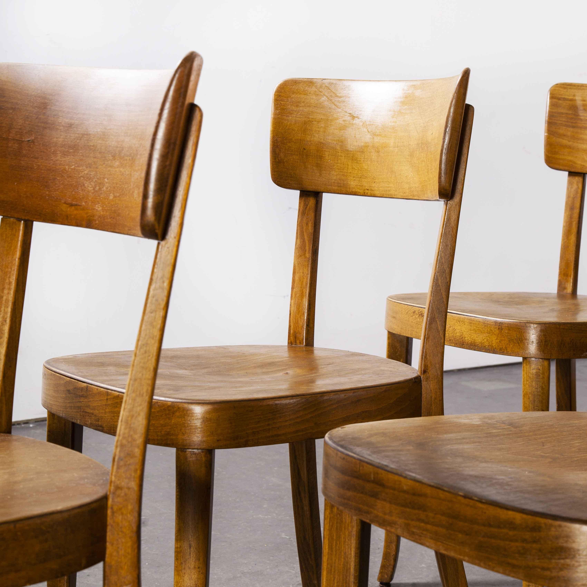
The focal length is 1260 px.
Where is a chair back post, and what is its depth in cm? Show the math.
Position in the image: (441, 282)
Opposite edges: (425, 414), (467, 104)
Size in pixels = sqrt((467 - 425)^2 + (414 - 104)^2) = 313 px
Real size: about 40.4 cm
Depth = focal length * real size / size in pixels = 1260 * 40.4 / 313 = 162.6 cm
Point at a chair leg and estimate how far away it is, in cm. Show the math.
Position in the image: (393, 540)
Opposite edges: (387, 586), (400, 334)
Size in pixels = sqrt((400 - 387)^2 + (586 - 334)^2) = 252 px
Real size: about 38.6 cm
Depth = focal length * real size / size in pixels = 1260 * 38.6 / 252 = 193.0 cm
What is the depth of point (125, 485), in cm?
116.1
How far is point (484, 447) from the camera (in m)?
1.149
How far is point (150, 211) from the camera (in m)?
1.174
